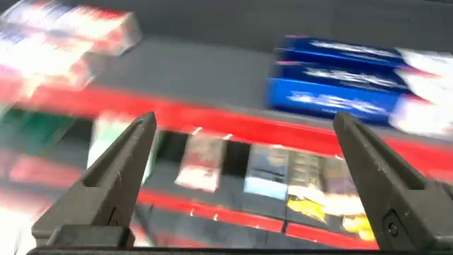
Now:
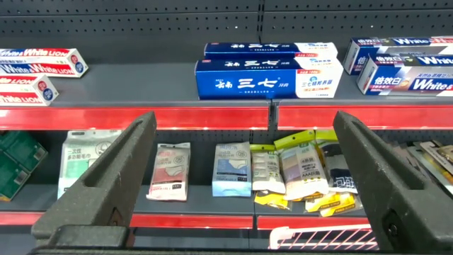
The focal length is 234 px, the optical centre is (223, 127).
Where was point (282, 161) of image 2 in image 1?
[325, 168]
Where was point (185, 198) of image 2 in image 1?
[214, 189]
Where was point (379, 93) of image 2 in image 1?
out of view
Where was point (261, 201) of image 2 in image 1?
[295, 207]
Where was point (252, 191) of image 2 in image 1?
[287, 195]
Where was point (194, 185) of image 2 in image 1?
[227, 175]
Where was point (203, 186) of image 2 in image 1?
[236, 178]
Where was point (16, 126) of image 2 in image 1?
[55, 102]
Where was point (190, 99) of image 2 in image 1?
[255, 107]
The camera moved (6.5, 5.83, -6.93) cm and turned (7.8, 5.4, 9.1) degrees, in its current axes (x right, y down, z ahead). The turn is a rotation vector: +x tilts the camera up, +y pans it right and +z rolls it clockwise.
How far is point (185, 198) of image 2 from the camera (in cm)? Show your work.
In image 1: (214, 189)
Lens distortion: small
Corrected for the turn = (214, 189) rotated by (-7.8, -5.4, -9.1) degrees = (204, 227)
Parallax in y = 227 − 198 = 29 px
Pixels from centre = 227 − 127 = 100 px
Depth = (focal length × move down − pixels from centre × move ahead) / parallax = (234 × 5.83 − 100 × (-6.93)) / 29 = (1364.22 − (-693)) / 29 = 2057.22 / 29 = 70.9 cm
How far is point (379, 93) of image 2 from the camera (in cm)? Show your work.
In image 1: out of view, so can't triangulate
Depth by eye ≈ 39.6 cm
